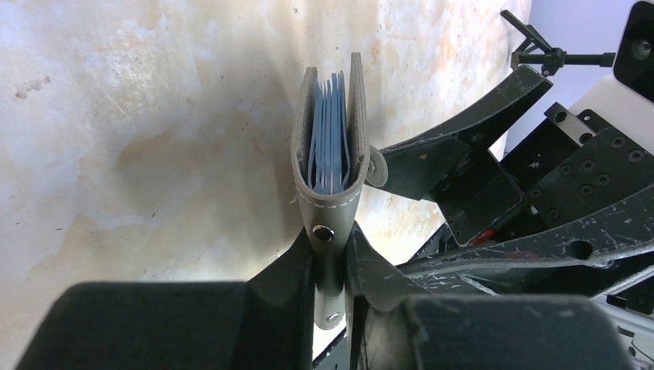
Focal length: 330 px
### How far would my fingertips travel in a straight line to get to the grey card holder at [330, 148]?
Close to 52 millimetres.

